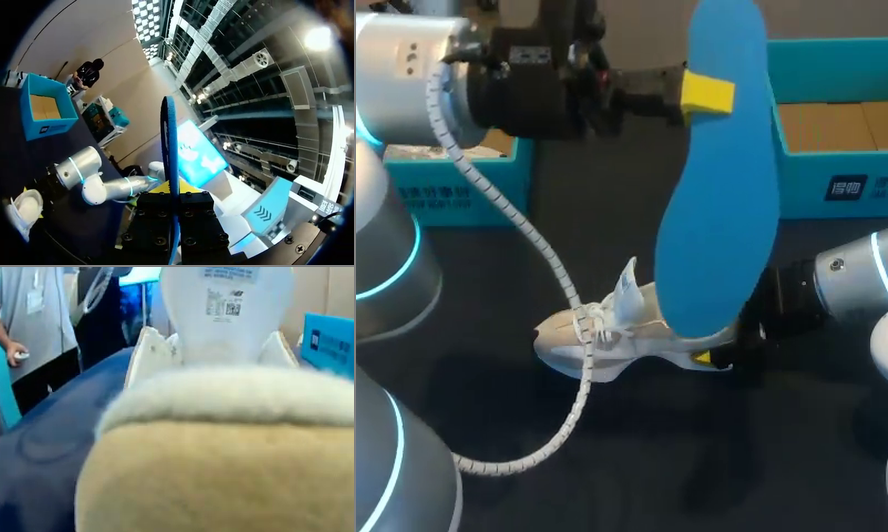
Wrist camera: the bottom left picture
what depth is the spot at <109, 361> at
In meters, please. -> Somewhere near 0.711 m.
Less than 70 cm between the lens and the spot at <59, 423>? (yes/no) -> Yes.
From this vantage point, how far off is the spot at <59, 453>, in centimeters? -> Roughly 24.1 cm from the viewpoint.
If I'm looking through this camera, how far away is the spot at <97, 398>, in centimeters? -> 38.7 cm or so.
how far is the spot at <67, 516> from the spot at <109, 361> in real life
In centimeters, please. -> roughly 61.4 cm
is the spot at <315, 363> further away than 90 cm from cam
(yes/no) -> No.
